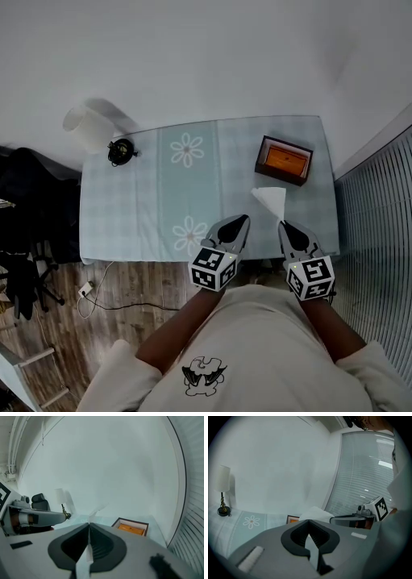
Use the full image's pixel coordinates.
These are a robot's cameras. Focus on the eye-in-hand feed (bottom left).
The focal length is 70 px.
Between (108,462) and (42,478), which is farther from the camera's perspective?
(42,478)

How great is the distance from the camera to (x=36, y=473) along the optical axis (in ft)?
2.90

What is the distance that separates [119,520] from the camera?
45.2cm

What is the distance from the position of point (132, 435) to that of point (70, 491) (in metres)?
0.84

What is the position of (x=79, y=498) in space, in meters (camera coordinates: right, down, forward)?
(-0.257, 0.018, 0.713)

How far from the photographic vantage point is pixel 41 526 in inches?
3.77

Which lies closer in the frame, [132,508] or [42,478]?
[132,508]

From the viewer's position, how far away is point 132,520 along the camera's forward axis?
42.0cm

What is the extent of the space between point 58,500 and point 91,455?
23.79 inches

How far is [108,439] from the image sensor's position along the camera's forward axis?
44.0 cm

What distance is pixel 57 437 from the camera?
0.53 metres

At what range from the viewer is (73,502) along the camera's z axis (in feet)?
2.50

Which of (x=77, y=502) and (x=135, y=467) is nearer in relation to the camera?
(x=135, y=467)

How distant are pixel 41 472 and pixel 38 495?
49.2 centimetres

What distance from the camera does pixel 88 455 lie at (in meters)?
0.53

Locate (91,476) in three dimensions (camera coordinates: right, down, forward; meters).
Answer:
(-0.102, -0.201, 0.591)

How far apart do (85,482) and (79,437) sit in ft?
1.62
